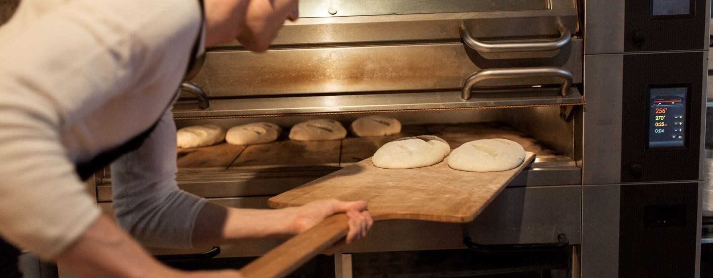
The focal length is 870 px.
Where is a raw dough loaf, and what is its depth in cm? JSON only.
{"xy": [487, 156], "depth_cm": 226.7}
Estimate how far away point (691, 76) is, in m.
2.441
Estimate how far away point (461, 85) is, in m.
2.499
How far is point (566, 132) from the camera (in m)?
2.564
